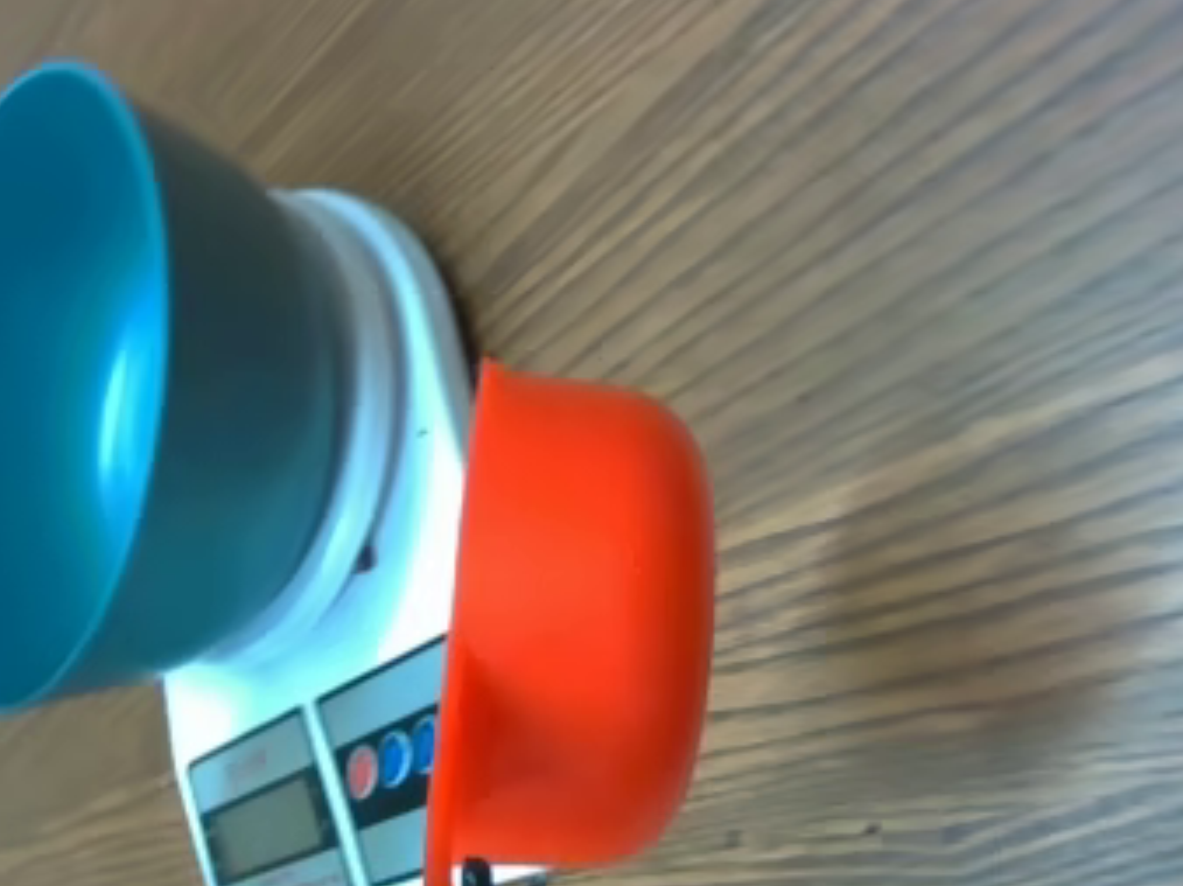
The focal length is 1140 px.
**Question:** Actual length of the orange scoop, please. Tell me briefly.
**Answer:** It comes to about 55 mm.

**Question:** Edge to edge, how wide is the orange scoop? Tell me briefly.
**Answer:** Roughly 28 mm.

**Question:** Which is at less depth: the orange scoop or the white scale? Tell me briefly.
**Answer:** The orange scoop is in front.

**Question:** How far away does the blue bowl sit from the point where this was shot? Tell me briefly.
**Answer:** 373 mm.

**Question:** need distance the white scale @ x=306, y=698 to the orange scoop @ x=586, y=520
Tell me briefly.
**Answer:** roughly 221 mm

